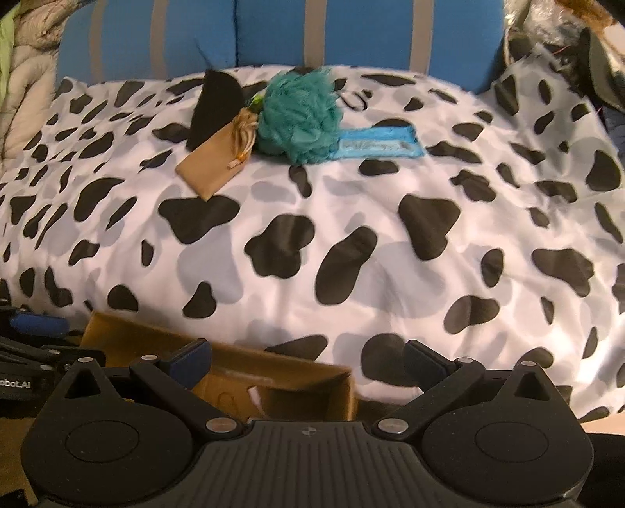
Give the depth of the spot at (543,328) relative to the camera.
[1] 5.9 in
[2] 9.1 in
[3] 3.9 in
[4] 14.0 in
[2] 9.1 in
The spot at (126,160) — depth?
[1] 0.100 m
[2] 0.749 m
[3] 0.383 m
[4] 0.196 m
[3] 0.383 m
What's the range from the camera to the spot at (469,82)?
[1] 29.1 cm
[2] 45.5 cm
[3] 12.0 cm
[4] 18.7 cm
[2] 45.5 cm
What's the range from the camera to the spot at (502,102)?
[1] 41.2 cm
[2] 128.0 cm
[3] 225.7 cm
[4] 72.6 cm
[1] 41.2 cm
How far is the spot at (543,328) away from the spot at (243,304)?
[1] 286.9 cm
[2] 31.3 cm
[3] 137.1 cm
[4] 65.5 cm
[2] 31.3 cm
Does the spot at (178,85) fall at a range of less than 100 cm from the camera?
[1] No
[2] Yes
[2] Yes
